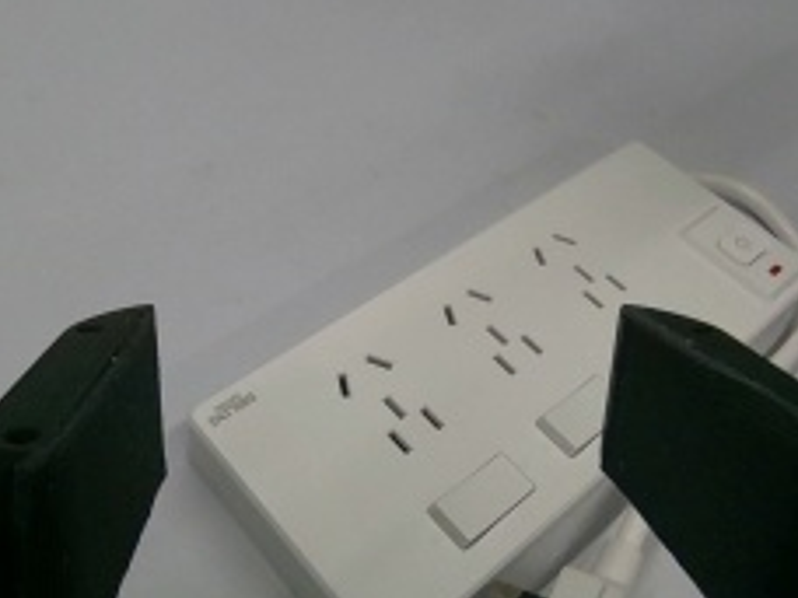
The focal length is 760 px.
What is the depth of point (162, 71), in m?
0.331
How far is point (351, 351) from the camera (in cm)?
23.0
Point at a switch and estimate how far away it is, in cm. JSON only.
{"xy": [491, 491], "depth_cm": 20.8}
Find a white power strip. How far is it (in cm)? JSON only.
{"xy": [393, 452], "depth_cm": 21.2}
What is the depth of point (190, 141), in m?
0.308
